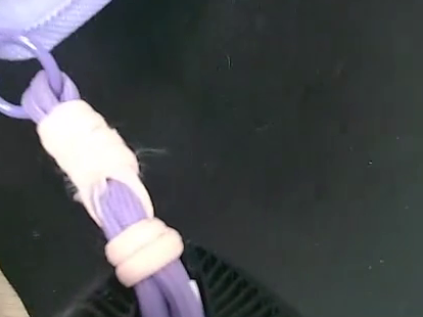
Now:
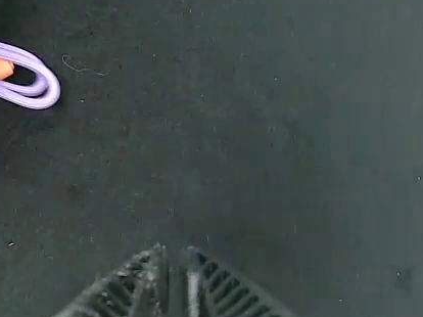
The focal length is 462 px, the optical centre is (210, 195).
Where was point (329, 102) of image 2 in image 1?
out of view
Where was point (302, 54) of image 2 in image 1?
out of view
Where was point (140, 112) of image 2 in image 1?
out of view
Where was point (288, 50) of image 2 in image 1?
out of view
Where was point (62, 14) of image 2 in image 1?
out of view
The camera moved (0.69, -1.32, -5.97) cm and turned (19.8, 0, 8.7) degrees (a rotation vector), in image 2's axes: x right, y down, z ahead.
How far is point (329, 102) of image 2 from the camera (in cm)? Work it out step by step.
In image 1: out of view, so can't triangulate
Estimated depth ≈ 34.8 cm
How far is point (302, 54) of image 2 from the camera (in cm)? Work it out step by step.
In image 1: out of view, so can't triangulate
Estimated depth ≈ 34.2 cm
